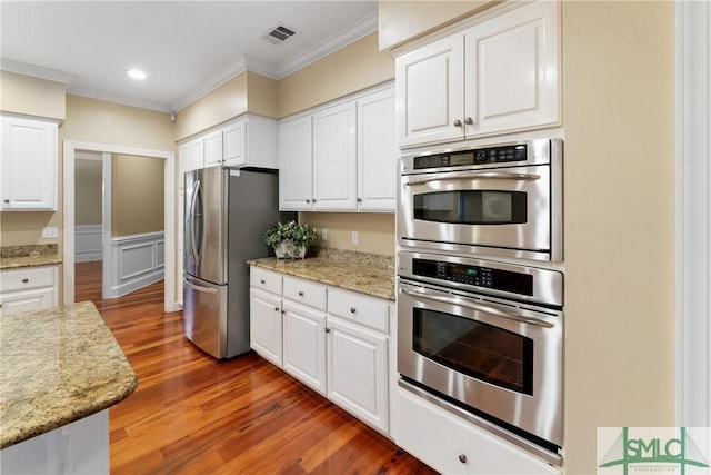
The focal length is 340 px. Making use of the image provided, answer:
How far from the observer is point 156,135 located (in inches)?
172

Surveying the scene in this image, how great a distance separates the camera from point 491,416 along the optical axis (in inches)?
59.2

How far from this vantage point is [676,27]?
99 cm

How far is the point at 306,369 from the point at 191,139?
10.5ft

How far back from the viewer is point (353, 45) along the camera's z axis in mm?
2609

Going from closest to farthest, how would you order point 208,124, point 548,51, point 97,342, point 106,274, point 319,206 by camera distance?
point 97,342, point 548,51, point 319,206, point 208,124, point 106,274

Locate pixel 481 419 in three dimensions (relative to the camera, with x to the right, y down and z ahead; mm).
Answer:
(566, 818, 1532)

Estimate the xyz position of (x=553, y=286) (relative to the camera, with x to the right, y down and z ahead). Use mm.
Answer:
(761, 188, 1310)

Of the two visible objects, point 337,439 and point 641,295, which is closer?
point 641,295

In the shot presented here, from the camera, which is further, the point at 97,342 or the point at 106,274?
the point at 106,274

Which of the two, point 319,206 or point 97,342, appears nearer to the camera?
point 97,342

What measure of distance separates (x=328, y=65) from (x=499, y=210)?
205 cm

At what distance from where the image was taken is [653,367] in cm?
110

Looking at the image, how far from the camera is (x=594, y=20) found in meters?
1.19

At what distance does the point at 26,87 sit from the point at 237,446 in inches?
150

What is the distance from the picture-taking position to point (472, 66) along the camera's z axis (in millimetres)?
1537

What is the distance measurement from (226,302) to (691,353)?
117 inches

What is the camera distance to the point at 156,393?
2596mm

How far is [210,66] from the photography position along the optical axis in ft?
10.7

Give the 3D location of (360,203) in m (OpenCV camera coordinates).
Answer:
(0.04, -0.26, 2.60)

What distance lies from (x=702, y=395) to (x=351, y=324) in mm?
1563

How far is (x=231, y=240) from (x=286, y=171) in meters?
0.82

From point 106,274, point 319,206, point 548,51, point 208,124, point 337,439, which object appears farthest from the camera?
point 106,274
